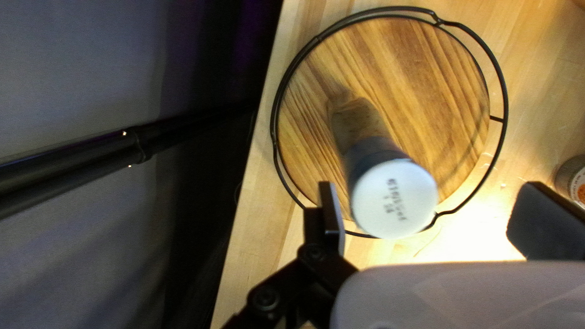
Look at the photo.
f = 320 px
What's the z-distance of pixel (127, 193) from the camera in millimeters? Roughly is fine. Answer: 450
Who is nearer to the camera, pixel (196, 233) or pixel (414, 172)? Answer: pixel (414, 172)
closer one? pixel (354, 182) / pixel (312, 262) Answer: pixel (312, 262)
Is the distance from the camera to pixel (304, 120) smaller than the distance from the camera to pixel (194, 67)? Answer: Yep.
